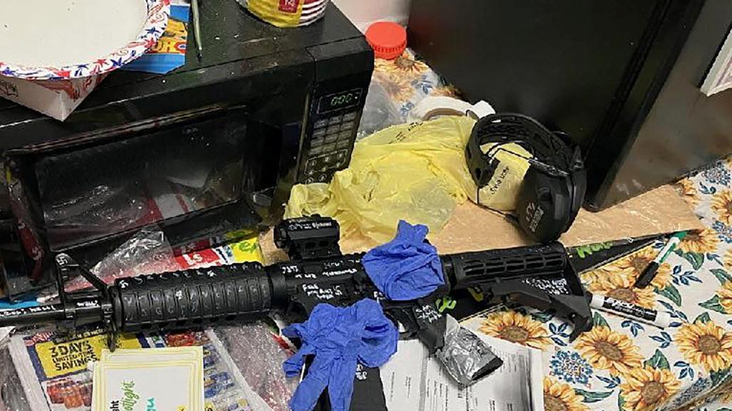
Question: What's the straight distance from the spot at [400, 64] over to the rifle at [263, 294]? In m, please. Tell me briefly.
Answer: About 0.52 m, straight-line.

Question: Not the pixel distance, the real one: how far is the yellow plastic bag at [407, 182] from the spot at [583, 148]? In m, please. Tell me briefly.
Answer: I get 0.21 m.

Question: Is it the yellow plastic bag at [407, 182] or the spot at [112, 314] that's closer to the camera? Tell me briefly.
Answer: That would be the spot at [112, 314].

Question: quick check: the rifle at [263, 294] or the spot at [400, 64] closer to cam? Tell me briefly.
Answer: It's the rifle at [263, 294].

